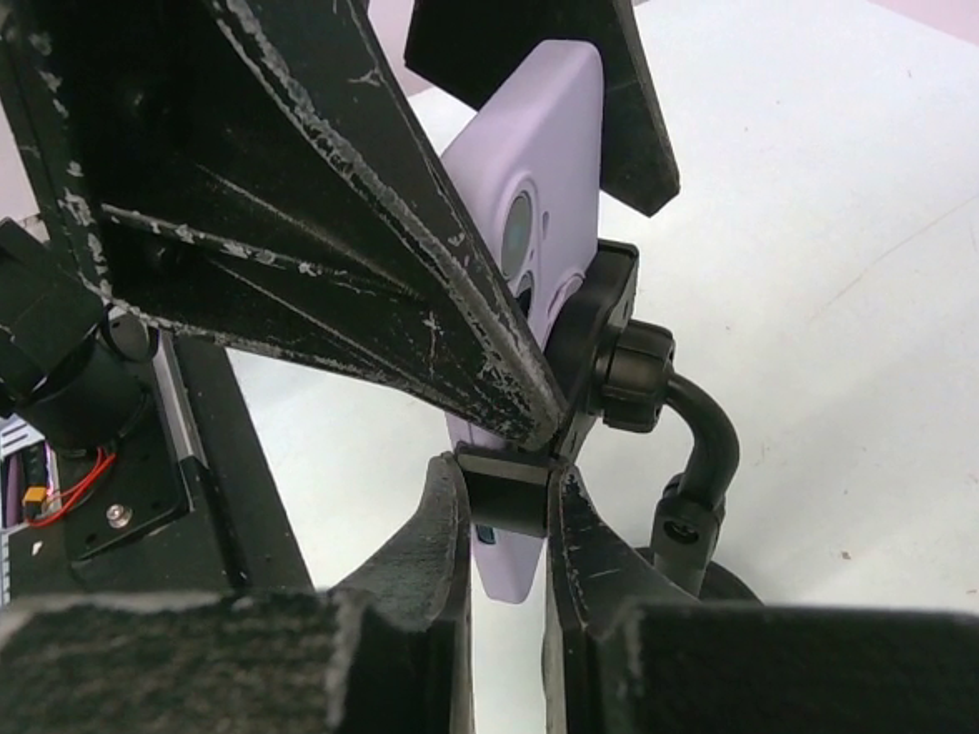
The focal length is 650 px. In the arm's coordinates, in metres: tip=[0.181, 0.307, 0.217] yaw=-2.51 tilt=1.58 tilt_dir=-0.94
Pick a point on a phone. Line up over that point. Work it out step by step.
Phone: pixel (521, 165)
Spot straight below the gripper: (515, 477)
Offset right in the image: about 0.010 m
Offset up in the image: about 0.029 m
Image right, in the arm's axes = (cos(yaw), sin(yaw)) = (cos(-2.51), sin(-2.51)) = (-0.807, -0.590)
Image up, in the arm's axes = (-sin(yaw), cos(yaw)) = (0.590, -0.807)
Move = offset right * image right + offset up * image up = 0.010 * (-0.807, -0.590) + 0.029 * (0.590, -0.807) = (0.009, -0.029) m
Goal = tip + move = (0.181, 0.307) + (0.009, -0.029) = (0.190, 0.278) m
Length of the move = sqrt(0.009^2 + (-0.029)^2) = 0.030 m
Lined up before the move (within 0.02 m)? 0.030 >= 0.02, so no
